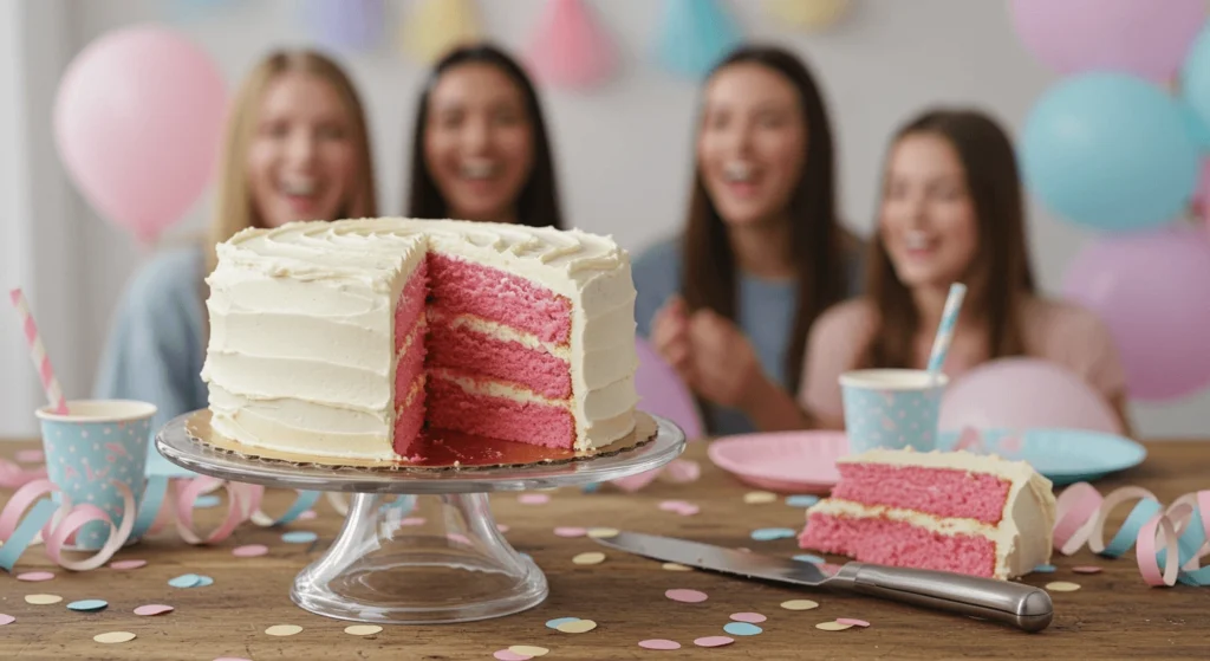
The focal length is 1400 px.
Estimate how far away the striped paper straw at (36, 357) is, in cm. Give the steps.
Edges: (15, 287), (61, 414)
Physical size ≈ 17.4 cm
Apparent size = sqrt((61 - 15)^2 + (414 - 287)^2) = 135 px
Depth = focal length * physical size / apparent size = 1400 * 17.4 / 135 = 180.4 cm
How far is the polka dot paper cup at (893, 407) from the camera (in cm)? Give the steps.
Edges: (838, 383), (948, 383)
Physical size ≈ 16.9 cm
Apparent size = 948 - 838 = 110 px
Depth = focal length * physical size / apparent size = 1400 * 16.9 / 110 = 215.1 cm
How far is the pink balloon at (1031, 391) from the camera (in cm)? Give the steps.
Edges: (940, 413), (1118, 416)
Physical size ≈ 35.6 cm
Apparent size = sqrt((1118 - 940)^2 + (416 - 413)^2) = 178 px
Depth = focal length * physical size / apparent size = 1400 * 35.6 / 178 = 280.0 cm
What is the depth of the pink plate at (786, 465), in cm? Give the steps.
Edges: (707, 455), (846, 455)
Physical size ≈ 23.4 cm
Apparent size = 846 - 707 = 139 px
Depth = focal length * physical size / apparent size = 1400 * 23.4 / 139 = 235.7 cm
